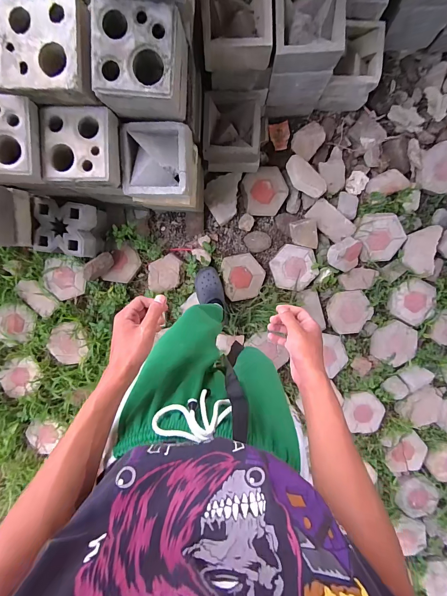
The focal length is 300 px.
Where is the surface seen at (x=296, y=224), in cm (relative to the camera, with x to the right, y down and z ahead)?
(30.4, -30.8, 125.1)

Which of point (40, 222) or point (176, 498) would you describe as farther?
point (40, 222)

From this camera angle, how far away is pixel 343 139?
4.126ft

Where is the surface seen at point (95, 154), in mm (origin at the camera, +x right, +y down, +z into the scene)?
(-356, -400, 831)

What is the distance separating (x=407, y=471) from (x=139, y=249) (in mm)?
1654

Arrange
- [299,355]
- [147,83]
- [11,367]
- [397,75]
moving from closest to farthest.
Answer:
[299,355], [147,83], [397,75], [11,367]

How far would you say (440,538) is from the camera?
1476 mm

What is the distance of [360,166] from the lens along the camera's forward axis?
1277 mm

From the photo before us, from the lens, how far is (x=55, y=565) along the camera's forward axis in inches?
8.56

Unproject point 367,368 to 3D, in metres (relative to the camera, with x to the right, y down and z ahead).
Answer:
(0.677, 0.332, 1.405)

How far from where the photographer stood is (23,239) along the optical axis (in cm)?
111.6

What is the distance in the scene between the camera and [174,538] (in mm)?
265

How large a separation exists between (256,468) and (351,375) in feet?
4.085

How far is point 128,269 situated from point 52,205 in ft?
1.228

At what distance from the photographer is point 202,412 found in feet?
1.402

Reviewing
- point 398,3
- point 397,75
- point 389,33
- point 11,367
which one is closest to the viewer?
point 398,3

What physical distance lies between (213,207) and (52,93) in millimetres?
657

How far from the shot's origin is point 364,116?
122.5 cm

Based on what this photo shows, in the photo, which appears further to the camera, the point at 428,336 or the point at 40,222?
the point at 428,336

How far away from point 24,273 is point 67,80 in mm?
892

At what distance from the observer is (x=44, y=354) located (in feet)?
4.444

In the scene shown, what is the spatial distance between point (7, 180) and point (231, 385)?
0.836 m

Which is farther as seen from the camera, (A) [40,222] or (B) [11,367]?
(B) [11,367]
